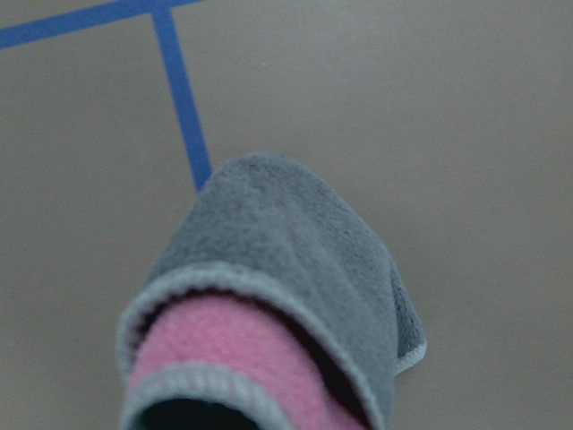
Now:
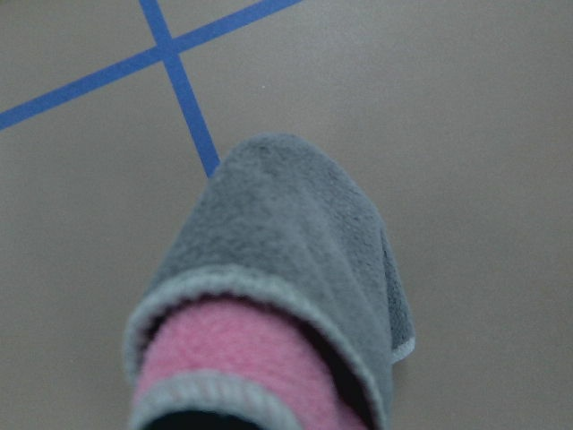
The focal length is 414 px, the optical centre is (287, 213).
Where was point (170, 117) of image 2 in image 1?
[152, 82]
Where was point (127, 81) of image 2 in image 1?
[106, 30]
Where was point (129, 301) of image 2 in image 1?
[81, 285]
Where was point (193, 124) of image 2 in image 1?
[179, 94]
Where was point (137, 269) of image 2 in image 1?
[94, 250]
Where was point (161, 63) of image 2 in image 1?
[149, 15]
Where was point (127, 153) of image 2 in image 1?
[97, 116]
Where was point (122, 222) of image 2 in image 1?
[82, 195]
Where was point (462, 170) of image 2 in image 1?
[463, 191]
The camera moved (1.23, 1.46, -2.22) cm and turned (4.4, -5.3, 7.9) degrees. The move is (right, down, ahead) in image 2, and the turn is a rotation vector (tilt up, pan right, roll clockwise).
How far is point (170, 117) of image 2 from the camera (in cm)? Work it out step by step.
Same point in image 1: (152, 82)
Lens distortion: small
With the camera's turn undone = (152, 82) rotated by (-4.4, 5.3, -7.9) degrees = (182, 135)
Disparity in y = 135 - 117 = 18 px
Pixels from centre = 135 - 213 = -78 px
Depth = (focal length · move down - pixels from centre · move ahead) / disparity = (414 · 1.46 - (-78) · (-2.22)) / 18 = (604.44 - 173.16) / 18 = 431.28 / 18 = 24.0 cm
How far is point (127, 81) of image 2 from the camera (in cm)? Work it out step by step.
Same point in image 1: (106, 30)
Lens distortion: small
With the camera's turn undone = (106, 30) rotated by (-4.4, 5.3, -7.9) degrees = (135, 95)
Disparity in y = 95 - 81 = 14 px
Pixels from centre = 95 - 213 = -118 px
Depth = (focal length · move down - pixels from centre · move ahead) / disparity = (414 · 1.46 - (-118) · (-2.22)) / 14 = (604.44 - 261.96) / 14 = 342.48 / 14 = 24.5 cm
